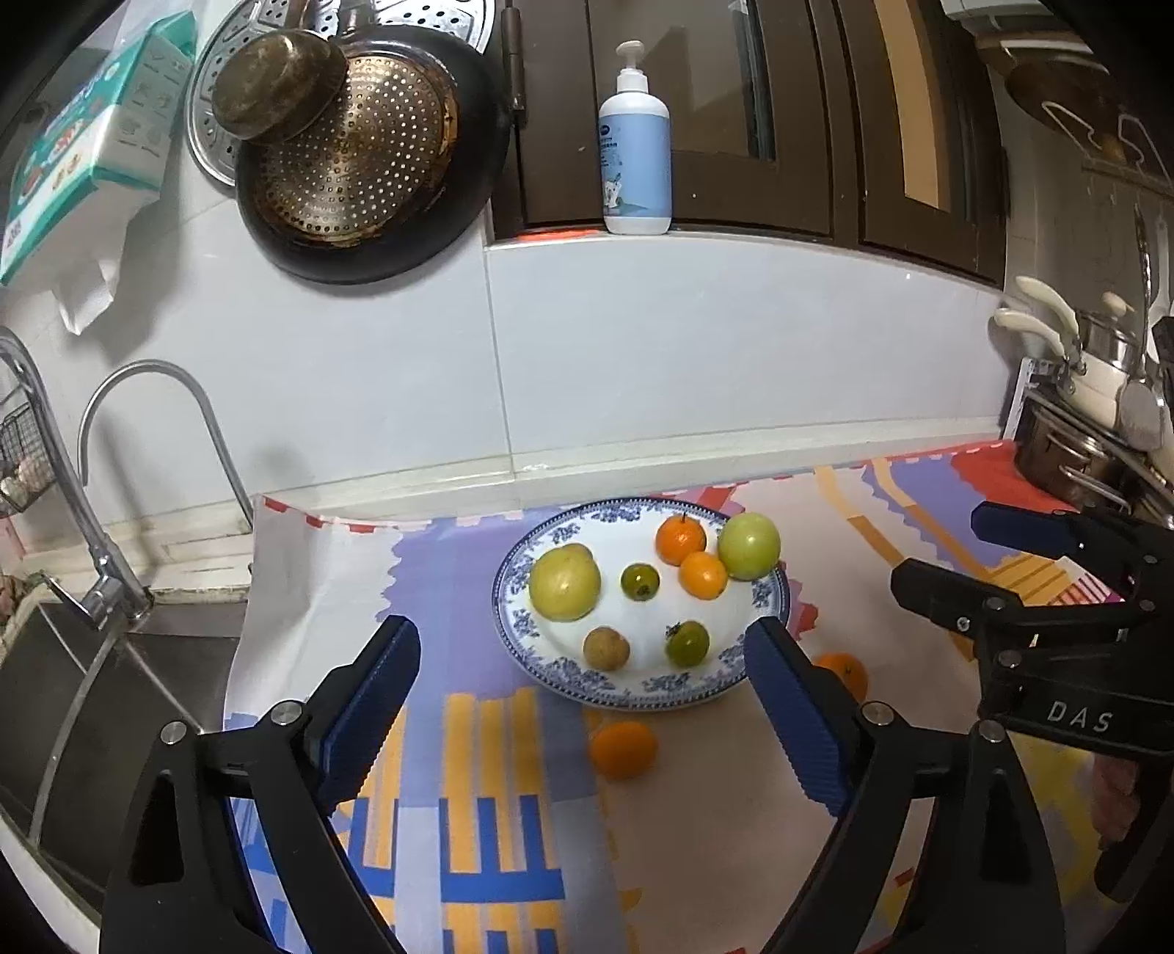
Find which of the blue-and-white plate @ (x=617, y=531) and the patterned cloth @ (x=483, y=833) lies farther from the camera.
The blue-and-white plate, by depth.
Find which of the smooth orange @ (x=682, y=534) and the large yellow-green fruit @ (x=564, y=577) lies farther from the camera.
The smooth orange, by depth.
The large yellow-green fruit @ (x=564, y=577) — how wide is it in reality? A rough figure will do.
49 mm or so.
